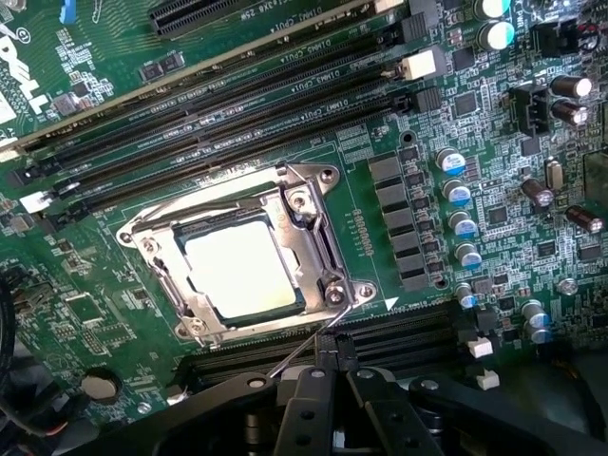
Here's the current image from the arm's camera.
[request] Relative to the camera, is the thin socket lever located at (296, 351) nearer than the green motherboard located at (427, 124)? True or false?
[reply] False
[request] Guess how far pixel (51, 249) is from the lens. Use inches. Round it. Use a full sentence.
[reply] Pixel (51, 249) lies at roughly 7 in from the camera.
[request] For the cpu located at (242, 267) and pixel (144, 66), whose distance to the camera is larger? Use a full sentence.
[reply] Comparing the cpu located at (242, 267) with pixel (144, 66), the object at greater depth is the cpu located at (242, 267).
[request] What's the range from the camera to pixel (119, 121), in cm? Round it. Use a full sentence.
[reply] The z-distance from the camera to pixel (119, 121) is 14 cm.
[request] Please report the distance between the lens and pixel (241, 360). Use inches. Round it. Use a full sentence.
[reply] Pixel (241, 360) is at a depth of 7 in.
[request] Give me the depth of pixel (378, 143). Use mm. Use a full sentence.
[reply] Looking through the camera, pixel (378, 143) is about 138 mm away.
